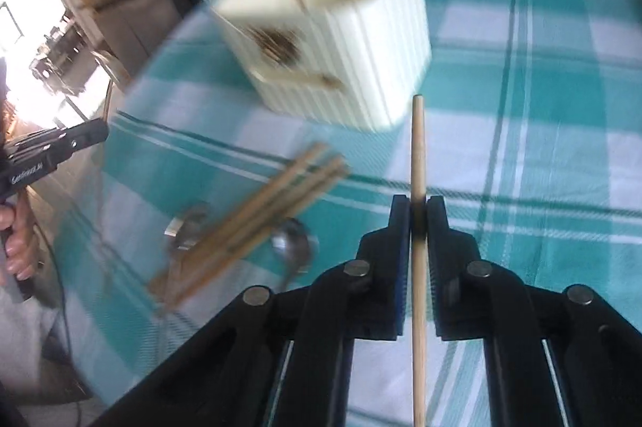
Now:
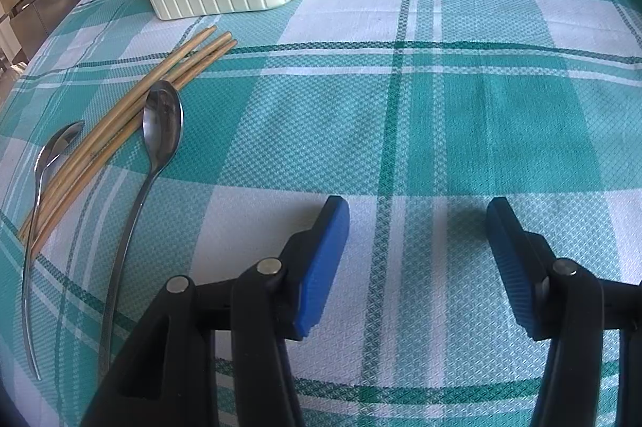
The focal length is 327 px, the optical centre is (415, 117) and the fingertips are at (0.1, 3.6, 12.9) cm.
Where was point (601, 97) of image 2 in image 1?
[629, 261]
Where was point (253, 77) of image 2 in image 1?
[367, 211]
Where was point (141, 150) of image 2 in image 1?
[276, 257]
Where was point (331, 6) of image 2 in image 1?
[431, 141]
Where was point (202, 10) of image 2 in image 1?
[310, 115]
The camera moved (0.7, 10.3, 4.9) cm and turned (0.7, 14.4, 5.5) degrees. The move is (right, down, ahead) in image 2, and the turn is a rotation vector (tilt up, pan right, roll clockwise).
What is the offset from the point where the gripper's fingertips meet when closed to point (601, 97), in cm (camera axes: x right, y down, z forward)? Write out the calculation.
Same point in image 1: (629, 261)
Lens distortion: too large to triangulate
Depth ≈ 16.2 cm
Right of the camera ≈ 10.5 cm
Down from the camera ≈ -1.1 cm
Offset = (right, down, depth) − fingertips = (10.5, -1.1, 16.2) − (0.1, 3.6, 12.9) = (10.4, -4.7, 3.3) cm
Between the fingers? no
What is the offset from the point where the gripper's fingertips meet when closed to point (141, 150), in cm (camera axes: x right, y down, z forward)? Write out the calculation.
Same point in image 1: (276, 257)
Lens distortion: too large to triangulate
Depth ≈ 13.5 cm
Right of the camera ≈ -15.5 cm
Down from the camera ≈ 1.9 cm
Offset = (right, down, depth) − fingertips = (-15.5, 1.9, 13.5) − (0.1, 3.6, 12.9) = (-15.6, -1.7, 0.6) cm
Between the fingers? no
